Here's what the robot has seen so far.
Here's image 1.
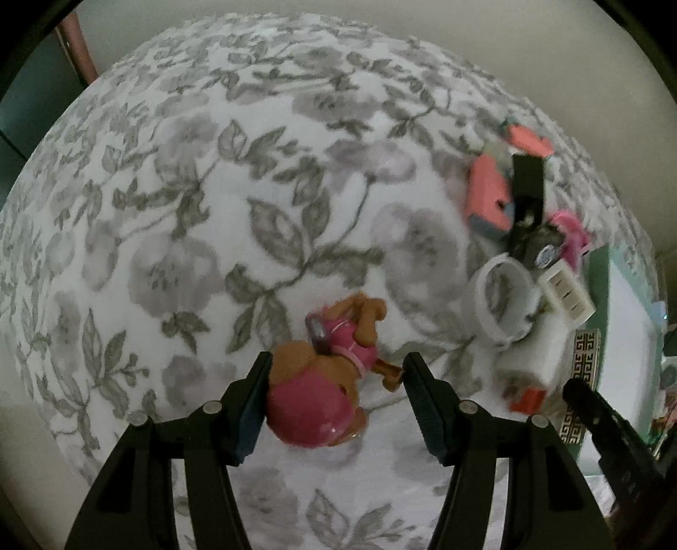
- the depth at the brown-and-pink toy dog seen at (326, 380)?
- 3.6 inches
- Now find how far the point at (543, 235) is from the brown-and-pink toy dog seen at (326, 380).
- 7.1 inches
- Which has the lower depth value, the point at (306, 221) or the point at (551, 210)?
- the point at (306, 221)
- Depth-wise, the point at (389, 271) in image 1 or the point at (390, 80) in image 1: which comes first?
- the point at (389, 271) in image 1
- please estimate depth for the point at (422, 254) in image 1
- 6.4 inches
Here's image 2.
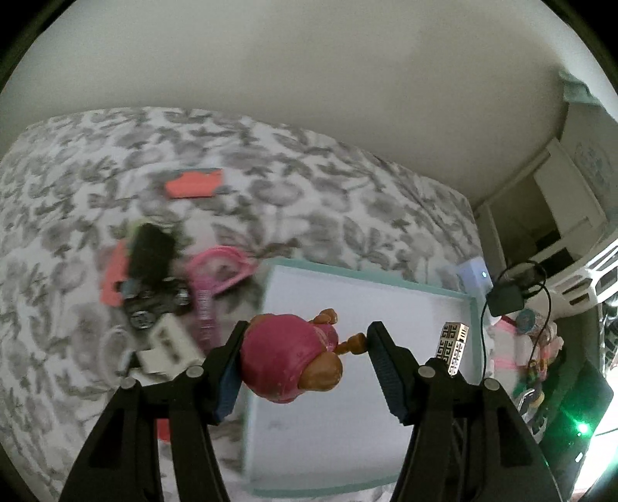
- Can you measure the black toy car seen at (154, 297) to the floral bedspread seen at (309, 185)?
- 9.3 inches
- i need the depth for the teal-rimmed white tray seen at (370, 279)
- 10.0 inches
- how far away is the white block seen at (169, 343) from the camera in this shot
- 6.9 inches
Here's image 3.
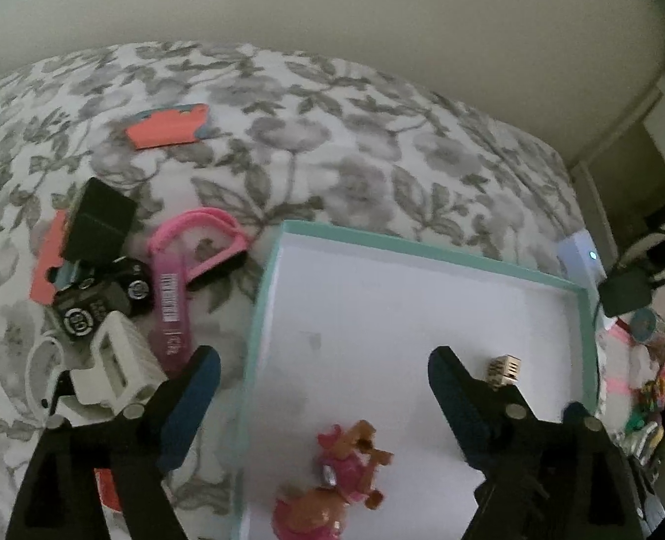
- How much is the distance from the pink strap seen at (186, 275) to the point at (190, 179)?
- 3.4 inches
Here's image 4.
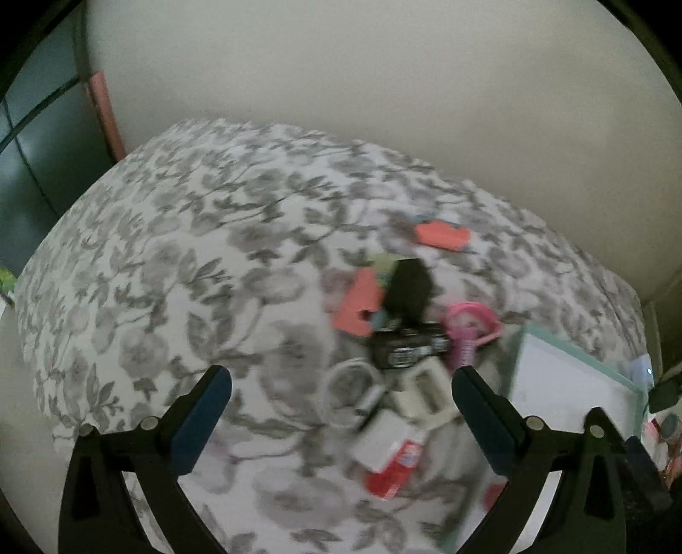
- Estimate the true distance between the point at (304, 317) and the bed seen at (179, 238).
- 8.2 inches
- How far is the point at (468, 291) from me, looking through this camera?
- 10.4 inches
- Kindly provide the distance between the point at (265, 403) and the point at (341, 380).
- 2.7 inches
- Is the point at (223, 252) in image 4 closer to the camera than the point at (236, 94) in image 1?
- no
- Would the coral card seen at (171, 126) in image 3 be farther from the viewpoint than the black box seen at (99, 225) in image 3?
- yes
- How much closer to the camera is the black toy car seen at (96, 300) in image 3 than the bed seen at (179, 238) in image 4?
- 6.5 inches
